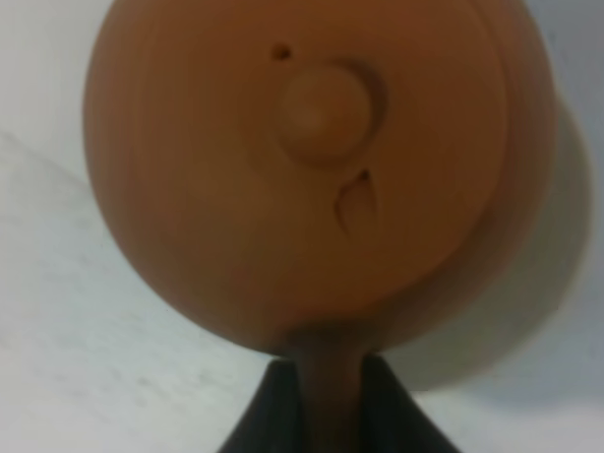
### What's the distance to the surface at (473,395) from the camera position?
around 19 cm

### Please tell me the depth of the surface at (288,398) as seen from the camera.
around 10 cm

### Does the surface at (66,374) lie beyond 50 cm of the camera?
no

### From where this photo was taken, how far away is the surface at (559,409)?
around 18 cm

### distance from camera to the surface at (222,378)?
around 19 cm

